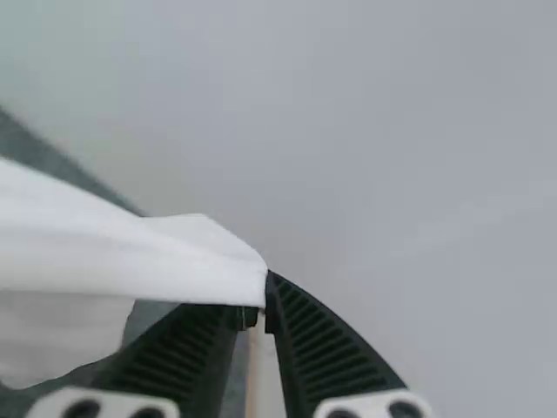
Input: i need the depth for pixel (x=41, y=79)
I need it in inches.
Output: 17.6 in, roughly.
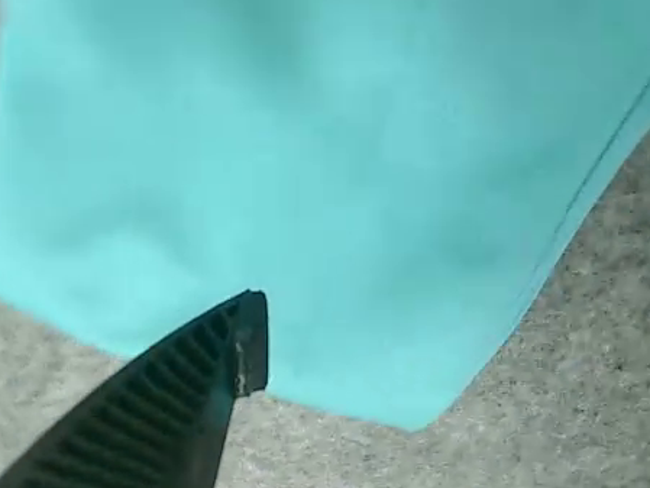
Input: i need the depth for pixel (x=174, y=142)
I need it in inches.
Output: 7.1 in, roughly.
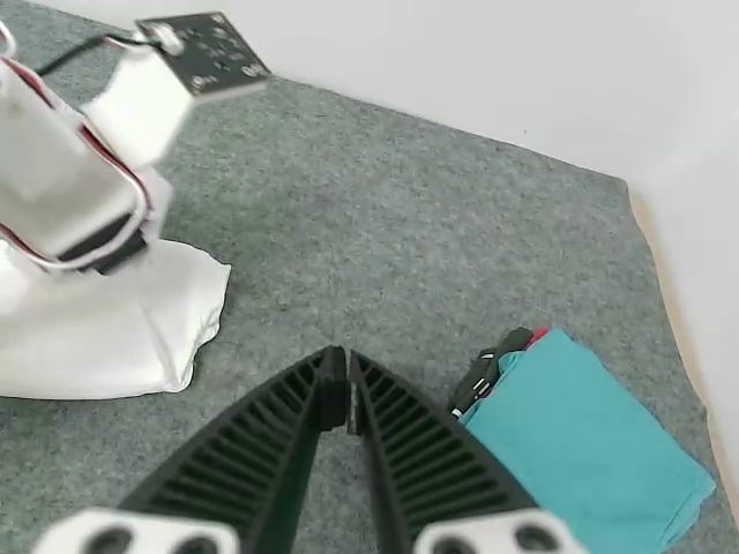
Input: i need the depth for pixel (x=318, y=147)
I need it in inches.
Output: 19.6 in, roughly.
